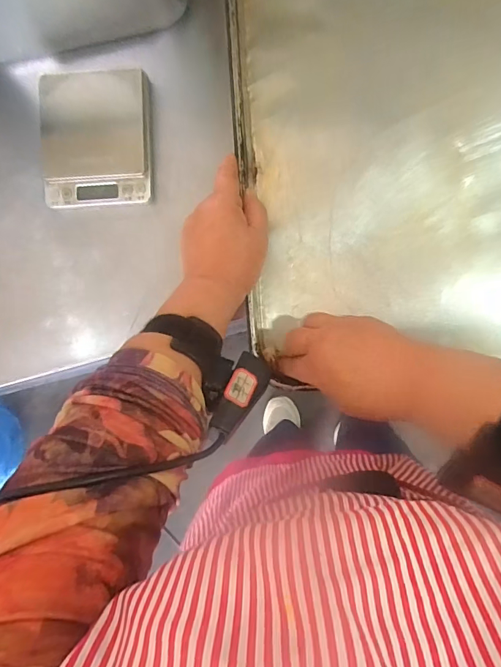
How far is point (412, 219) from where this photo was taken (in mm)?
397

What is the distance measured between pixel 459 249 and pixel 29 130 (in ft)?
1.419

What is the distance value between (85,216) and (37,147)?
0.280 feet

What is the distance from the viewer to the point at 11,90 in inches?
17.07

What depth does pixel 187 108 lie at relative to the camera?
1.380ft

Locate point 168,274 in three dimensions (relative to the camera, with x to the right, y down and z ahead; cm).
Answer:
(-7.8, -5.7, 40.8)

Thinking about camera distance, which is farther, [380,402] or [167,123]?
[167,123]

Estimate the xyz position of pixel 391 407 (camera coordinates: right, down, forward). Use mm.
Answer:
(98, 51, 297)

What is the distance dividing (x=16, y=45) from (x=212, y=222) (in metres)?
0.261

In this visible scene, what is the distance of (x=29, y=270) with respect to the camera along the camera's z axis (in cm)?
42.5

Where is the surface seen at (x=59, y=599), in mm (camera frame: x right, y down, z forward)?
(-82, 114, 183)

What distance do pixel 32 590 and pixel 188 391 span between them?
13.7 centimetres

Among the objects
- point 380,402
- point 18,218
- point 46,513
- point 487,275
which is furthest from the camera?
point 18,218

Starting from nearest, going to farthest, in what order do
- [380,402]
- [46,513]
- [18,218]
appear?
[46,513]
[380,402]
[18,218]

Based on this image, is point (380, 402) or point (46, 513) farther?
point (380, 402)

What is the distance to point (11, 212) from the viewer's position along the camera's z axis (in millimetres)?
426

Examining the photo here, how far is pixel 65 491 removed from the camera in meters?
0.223

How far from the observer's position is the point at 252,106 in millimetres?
403

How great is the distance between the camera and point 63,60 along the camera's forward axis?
433 mm

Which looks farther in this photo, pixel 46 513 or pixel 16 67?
pixel 16 67

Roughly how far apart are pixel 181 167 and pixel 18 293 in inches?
8.11

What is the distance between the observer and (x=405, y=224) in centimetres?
39.9

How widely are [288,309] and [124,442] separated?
0.211 metres
